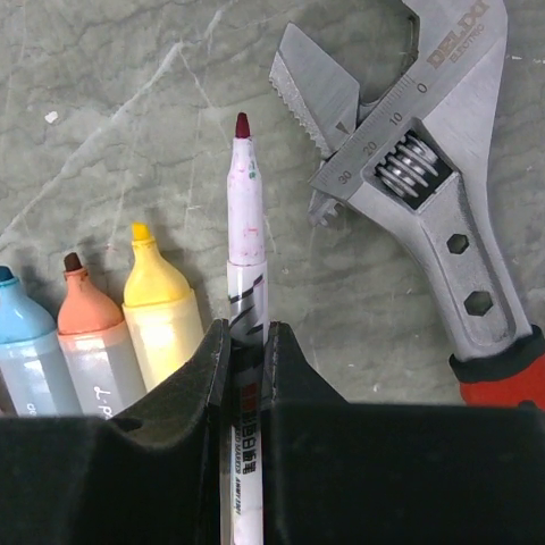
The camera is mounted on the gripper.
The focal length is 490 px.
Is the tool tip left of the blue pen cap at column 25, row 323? No
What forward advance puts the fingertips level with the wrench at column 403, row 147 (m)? Approx. 0.032 meters
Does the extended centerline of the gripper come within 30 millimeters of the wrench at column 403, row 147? No
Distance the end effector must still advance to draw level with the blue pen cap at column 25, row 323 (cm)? Approx. 0.9 centimeters
